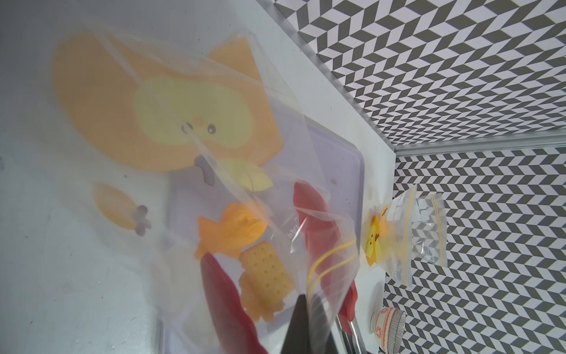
| the spot at pixel (103, 262) depth from viewpoint | 151 mm |
| the spot at pixel (103, 262) ↔ the spot at pixel (513, 267) distance | 880 mm |
| nearest to cam (the spot at pixel (66, 10)|the spot at pixel (420, 125)) | the spot at pixel (66, 10) |
| more remote of the spot at pixel (417, 275) and the spot at pixel (330, 287) | the spot at pixel (417, 275) |
| the spot at pixel (513, 267) camera depth | 557 mm |
| depth to the spot at pixel (325, 323) | 72 mm |
